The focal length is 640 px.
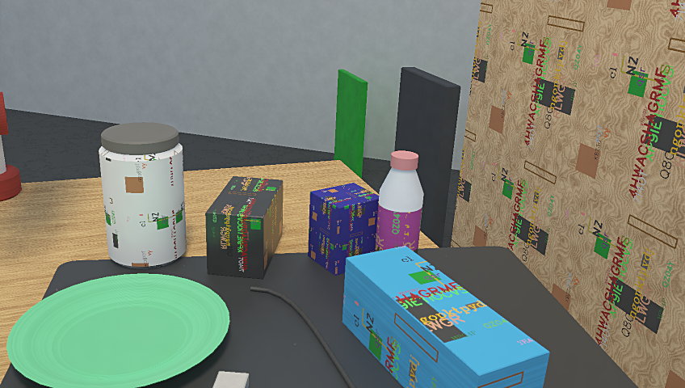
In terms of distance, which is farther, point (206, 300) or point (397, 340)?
point (206, 300)

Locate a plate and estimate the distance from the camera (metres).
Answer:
(118, 332), 0.607 metres

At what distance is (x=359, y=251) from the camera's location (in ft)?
2.46

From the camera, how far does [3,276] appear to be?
705 millimetres

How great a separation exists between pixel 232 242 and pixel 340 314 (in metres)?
0.15

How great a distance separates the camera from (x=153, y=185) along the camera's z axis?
0.69 metres

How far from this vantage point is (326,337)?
0.62 m

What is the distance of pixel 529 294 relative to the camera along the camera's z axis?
72.2 centimetres

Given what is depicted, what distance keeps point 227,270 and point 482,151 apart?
24.53 inches

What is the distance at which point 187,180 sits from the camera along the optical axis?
3.314 ft

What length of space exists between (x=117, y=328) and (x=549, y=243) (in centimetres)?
68.7

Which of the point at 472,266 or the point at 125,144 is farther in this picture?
the point at 472,266

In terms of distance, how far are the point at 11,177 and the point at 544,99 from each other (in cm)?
79.9

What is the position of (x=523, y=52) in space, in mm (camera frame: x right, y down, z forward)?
(296, -230, 1045)

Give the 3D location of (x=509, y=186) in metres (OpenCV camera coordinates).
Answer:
(0.290, -0.013, 1.114)

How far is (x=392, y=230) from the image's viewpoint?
28.15 inches

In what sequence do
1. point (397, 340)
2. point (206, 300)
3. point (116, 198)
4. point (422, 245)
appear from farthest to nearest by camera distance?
point (422, 245) > point (116, 198) > point (206, 300) > point (397, 340)

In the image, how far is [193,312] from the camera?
636 millimetres

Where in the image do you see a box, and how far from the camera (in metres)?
(244, 227), 0.702 metres

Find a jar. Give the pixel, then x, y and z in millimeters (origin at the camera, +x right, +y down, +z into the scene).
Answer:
(143, 194), at (-216, 0, 694)
